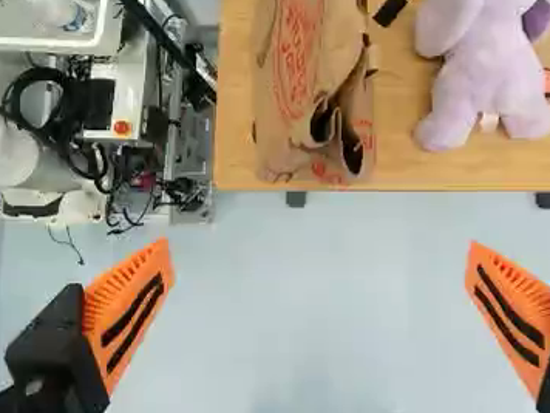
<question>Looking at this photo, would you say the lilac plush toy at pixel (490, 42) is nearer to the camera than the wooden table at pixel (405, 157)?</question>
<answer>Yes.</answer>
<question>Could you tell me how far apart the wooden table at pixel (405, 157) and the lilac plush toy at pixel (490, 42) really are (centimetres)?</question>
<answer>21.2</answer>
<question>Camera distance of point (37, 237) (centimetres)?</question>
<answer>144.6</answer>
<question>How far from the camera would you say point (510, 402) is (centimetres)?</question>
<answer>117.5</answer>
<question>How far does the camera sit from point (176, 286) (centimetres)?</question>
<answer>135.8</answer>
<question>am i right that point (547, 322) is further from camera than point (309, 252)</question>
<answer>No.</answer>
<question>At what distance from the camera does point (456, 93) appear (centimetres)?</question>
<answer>50.8</answer>
